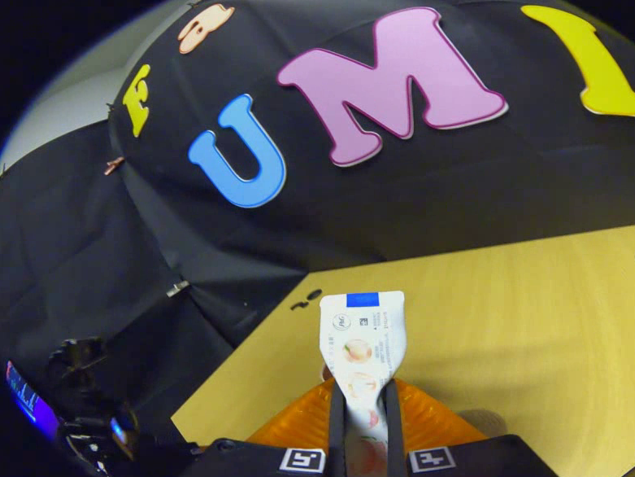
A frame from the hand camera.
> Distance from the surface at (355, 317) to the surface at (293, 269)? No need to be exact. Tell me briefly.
Just about 0.76 m.
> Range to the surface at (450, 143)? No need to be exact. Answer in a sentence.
The depth is 0.41 m.
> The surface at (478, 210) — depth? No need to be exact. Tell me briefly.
Around 0.47 m.
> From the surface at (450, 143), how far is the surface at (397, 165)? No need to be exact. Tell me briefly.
Looks like 0.12 m.
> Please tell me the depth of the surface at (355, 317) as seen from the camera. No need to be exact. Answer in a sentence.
It's about 0.13 m away.
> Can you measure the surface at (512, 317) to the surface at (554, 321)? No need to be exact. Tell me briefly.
Approximately 0.07 m.
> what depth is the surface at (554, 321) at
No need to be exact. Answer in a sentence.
The surface at (554, 321) sits about 0.24 m away.
